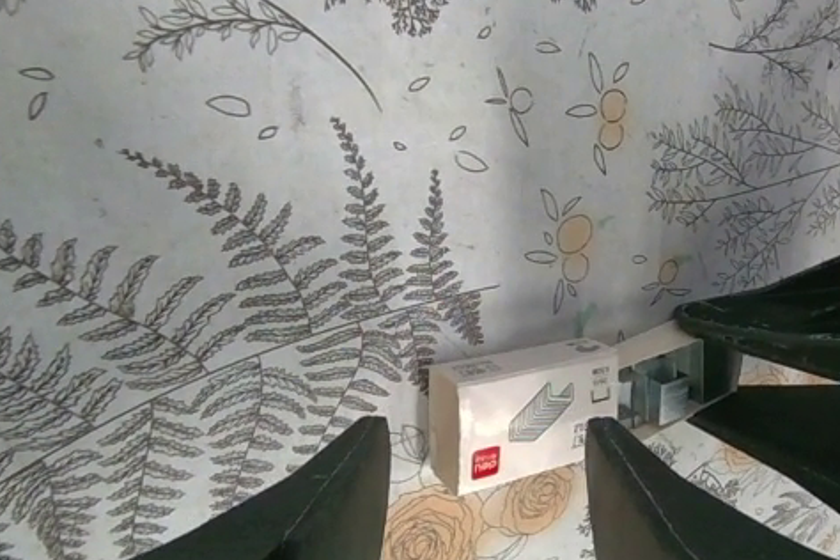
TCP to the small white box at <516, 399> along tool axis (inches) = 1.3
